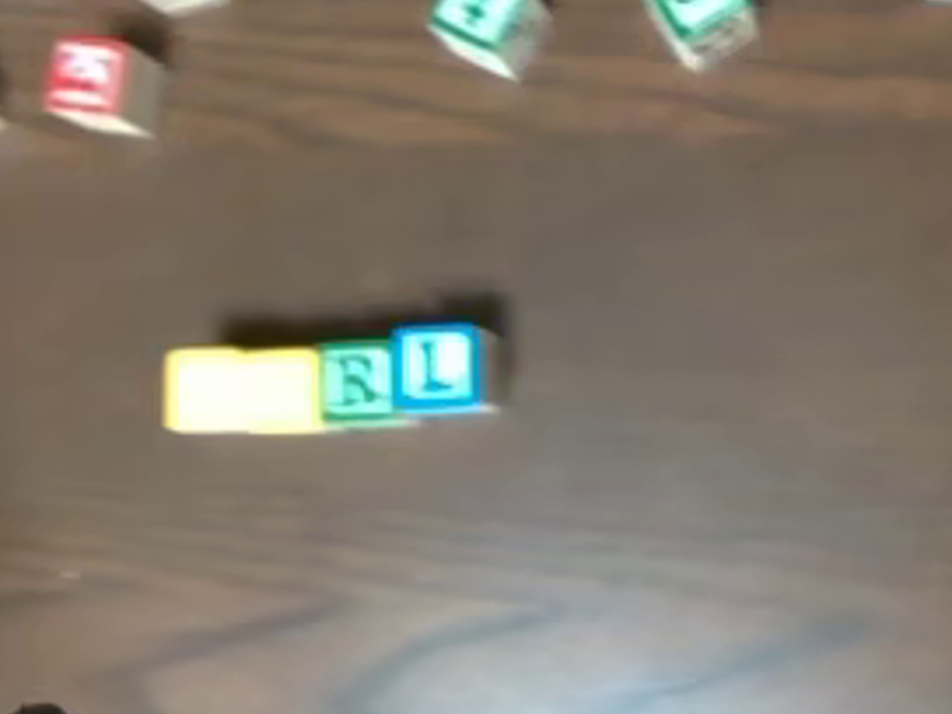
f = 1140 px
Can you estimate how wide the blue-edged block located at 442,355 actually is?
3.5 centimeters
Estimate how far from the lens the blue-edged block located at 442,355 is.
41.1 centimeters
